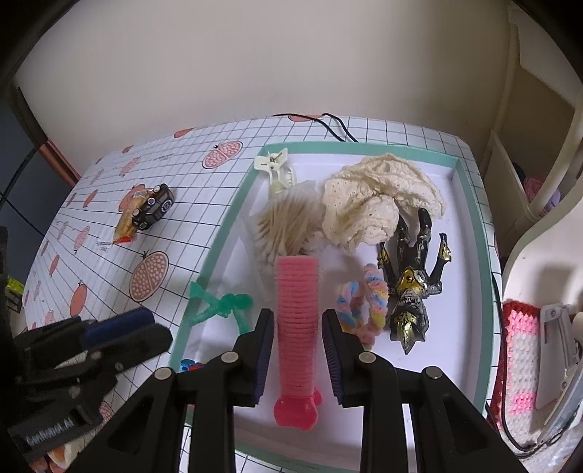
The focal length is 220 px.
Input: Looking at this photo, what's the depth of the spot at 404,148 (millimetres)?
Output: Around 201 mm
Input: Estimate depth: the spot at 332,349. Answer in millimetres.
Output: Around 91 mm
Input: Depth estimate for the spot at 419,181, please. Answer in millimetres.
Output: Around 147 mm
